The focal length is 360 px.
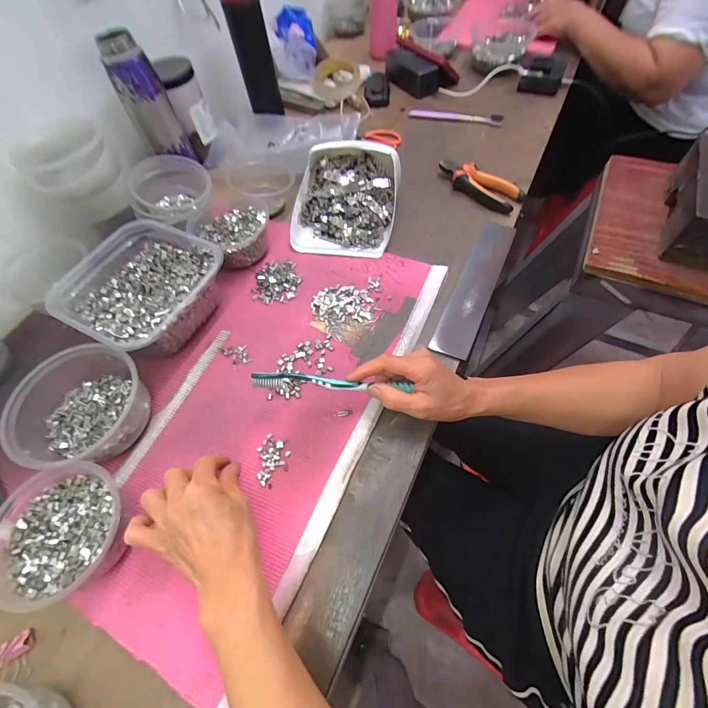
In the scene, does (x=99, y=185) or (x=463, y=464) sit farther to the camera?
(x=463, y=464)

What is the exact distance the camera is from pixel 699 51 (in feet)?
2.263

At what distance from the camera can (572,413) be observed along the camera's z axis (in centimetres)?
38.0

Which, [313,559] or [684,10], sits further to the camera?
[684,10]

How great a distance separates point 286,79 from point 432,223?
0.538 metres

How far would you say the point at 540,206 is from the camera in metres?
1.302

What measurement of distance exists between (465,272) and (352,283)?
0.527 feet

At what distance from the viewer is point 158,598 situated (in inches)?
13.10

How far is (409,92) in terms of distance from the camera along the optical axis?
0.789 m

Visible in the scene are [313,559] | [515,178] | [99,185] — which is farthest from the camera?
[515,178]

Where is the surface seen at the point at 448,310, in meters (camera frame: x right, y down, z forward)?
(0.126, -0.058, 0.477)

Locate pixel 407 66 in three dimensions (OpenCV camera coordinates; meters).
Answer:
(0.115, -0.619, 0.770)

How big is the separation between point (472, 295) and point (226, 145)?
0.506 m

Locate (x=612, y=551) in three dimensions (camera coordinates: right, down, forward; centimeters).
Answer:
(19.5, 14.9, 26.9)

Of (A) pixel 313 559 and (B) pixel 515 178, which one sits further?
(B) pixel 515 178

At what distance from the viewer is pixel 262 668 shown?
0.796 feet

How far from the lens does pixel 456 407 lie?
0.368m

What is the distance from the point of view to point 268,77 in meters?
0.675

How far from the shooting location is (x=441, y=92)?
2.446ft

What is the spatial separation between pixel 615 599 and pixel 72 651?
1.481ft

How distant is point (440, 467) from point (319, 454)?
322mm

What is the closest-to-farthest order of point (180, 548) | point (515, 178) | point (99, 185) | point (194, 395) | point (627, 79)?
1. point (180, 548)
2. point (194, 395)
3. point (99, 185)
4. point (515, 178)
5. point (627, 79)

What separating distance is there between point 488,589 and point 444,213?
55.7cm
